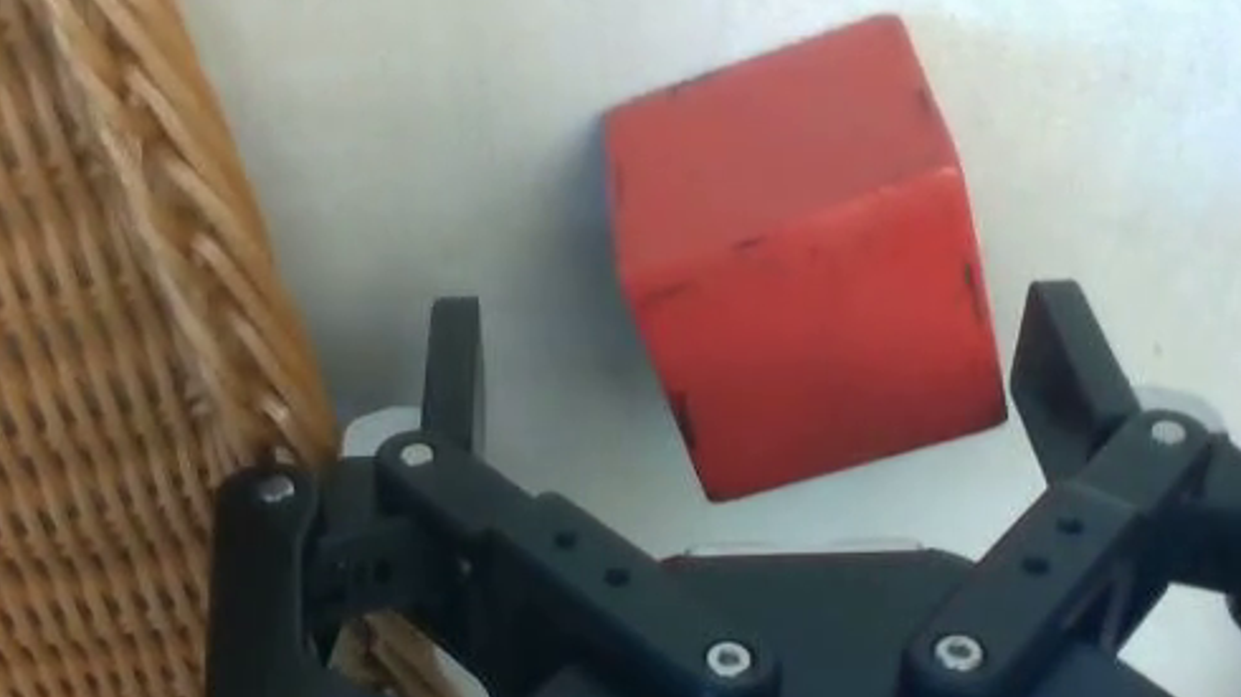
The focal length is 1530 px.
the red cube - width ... 4.7 cm
